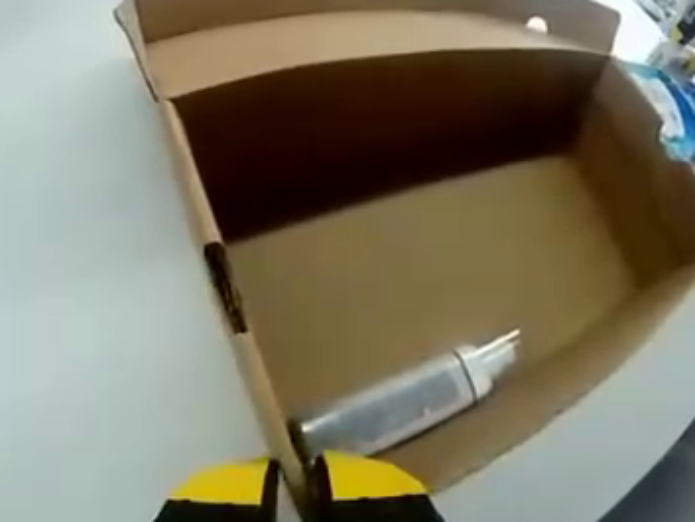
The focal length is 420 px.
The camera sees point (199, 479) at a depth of 3 in.
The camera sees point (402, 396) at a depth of 7 in.
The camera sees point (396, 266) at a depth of 9 in.
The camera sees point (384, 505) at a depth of 3 in.
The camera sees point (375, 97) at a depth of 7 in.
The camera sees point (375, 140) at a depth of 8 in.
